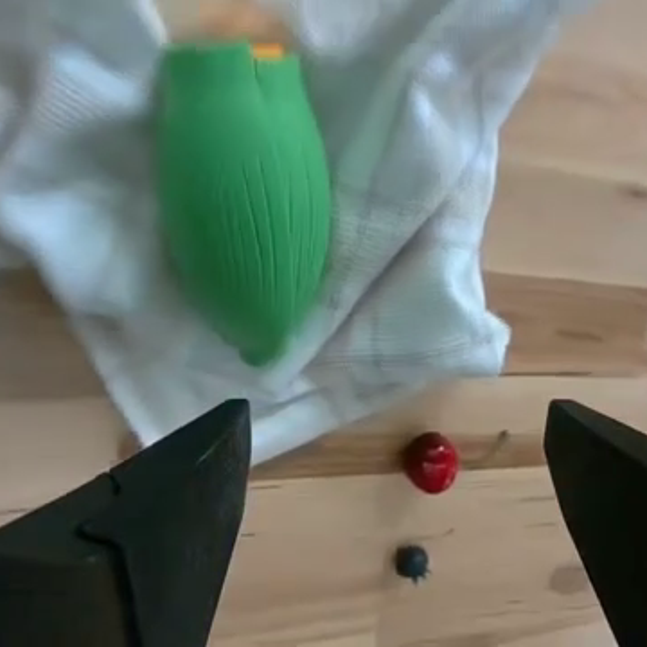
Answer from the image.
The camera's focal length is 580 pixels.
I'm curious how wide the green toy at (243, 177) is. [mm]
The span of the green toy at (243, 177) from edge to edge is 46mm.
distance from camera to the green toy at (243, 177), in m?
Looking through the camera, the green toy at (243, 177) is about 0.151m away.
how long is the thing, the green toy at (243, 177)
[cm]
Based on the photo, the length of the green toy at (243, 177) is estimated at 8.7cm.
